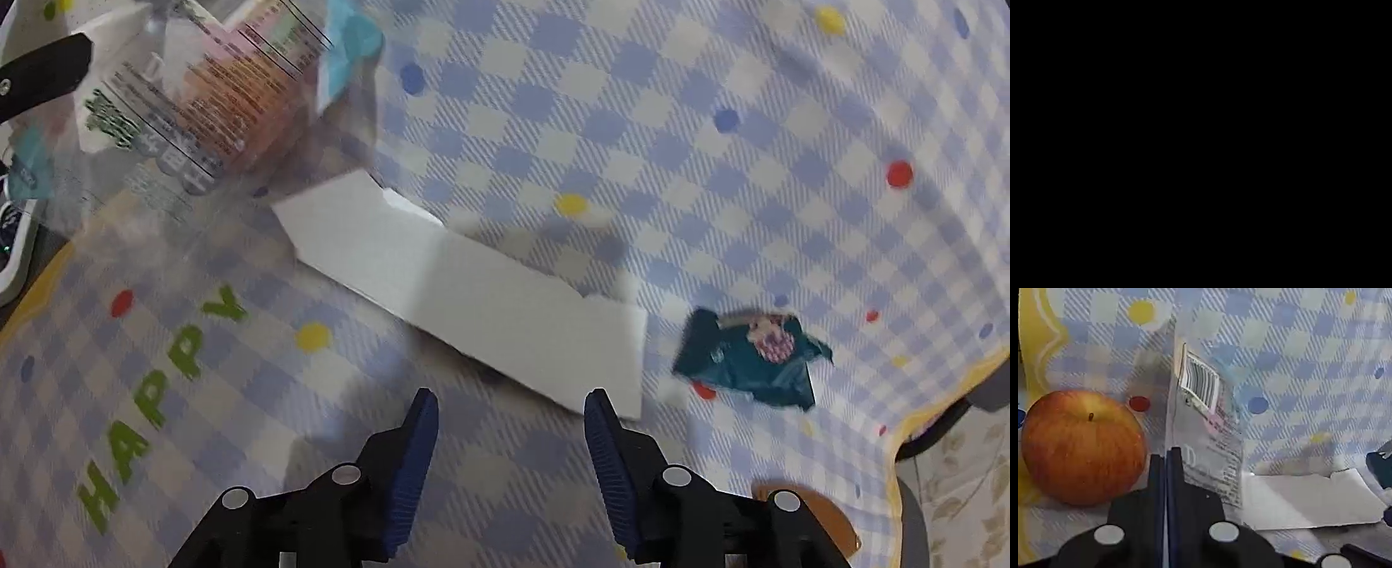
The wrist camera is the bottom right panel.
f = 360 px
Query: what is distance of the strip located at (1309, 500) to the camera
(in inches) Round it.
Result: 11 in
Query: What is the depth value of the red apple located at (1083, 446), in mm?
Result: 197 mm
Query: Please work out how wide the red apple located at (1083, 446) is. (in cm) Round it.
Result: 8 cm
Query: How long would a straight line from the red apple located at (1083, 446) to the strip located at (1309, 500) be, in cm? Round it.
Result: 19 cm
